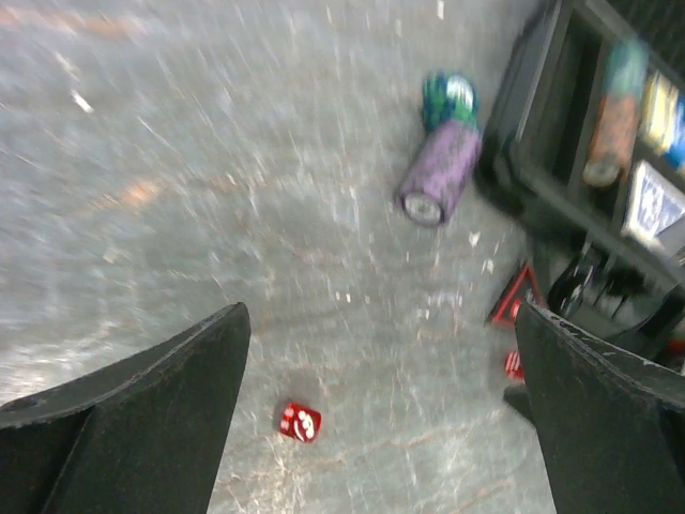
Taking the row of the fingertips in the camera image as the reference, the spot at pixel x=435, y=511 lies below it.
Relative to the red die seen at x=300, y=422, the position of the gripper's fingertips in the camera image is higher.
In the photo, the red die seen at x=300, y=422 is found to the left of the gripper.
